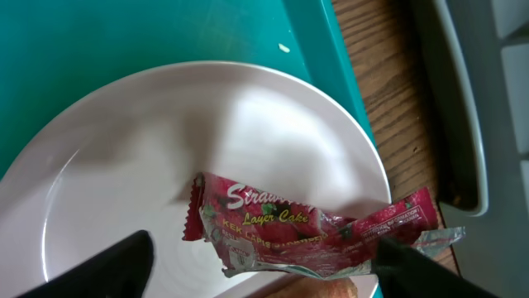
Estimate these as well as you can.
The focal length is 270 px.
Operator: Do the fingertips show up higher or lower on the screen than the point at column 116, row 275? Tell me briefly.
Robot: The fingertips are higher in the camera image.
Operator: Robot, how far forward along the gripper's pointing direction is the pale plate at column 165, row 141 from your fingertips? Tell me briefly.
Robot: Around 4.5 cm to go.
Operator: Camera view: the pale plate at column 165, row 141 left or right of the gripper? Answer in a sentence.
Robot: I'm going with left.
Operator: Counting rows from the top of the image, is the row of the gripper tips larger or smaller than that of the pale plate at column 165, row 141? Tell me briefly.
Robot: The row number is larger for the gripper tips.
